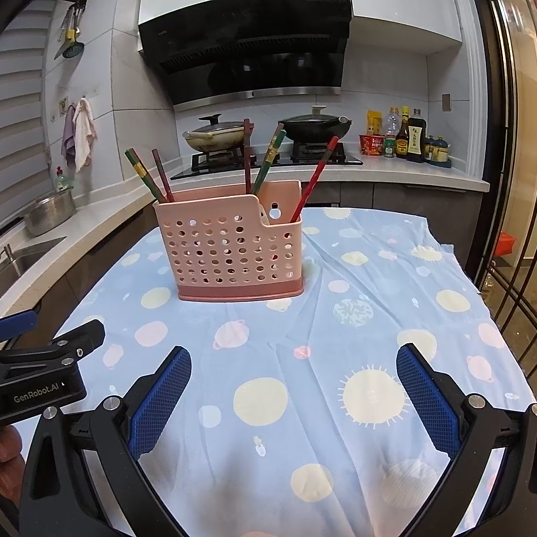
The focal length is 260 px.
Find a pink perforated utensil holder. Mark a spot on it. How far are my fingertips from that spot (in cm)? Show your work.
Where the fingertips would meet: at (296, 348), depth ≈ 12.9 cm
Pink perforated utensil holder: at (222, 254), depth ≈ 30.8 cm
Forward = object depth - fingertip depth = 30.8 - 12.9 = 17.9 cm
Right of the fingertips ≈ -9.0 cm
Down from the fingertips ≈ -6.5 cm
Straight-line distance = sqrt(forward^2 + right^2 + down^2) = sqrt(17.9^2 + (-9.0)^2 + (-6.5)^2) = 21.1 cm
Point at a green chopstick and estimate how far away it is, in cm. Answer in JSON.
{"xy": [273, 150], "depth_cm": 24.5}
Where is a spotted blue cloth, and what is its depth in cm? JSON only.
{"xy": [293, 431], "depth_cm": 19.3}
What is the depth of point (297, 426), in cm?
19.7
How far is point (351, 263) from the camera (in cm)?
41.1
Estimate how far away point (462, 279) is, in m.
0.364
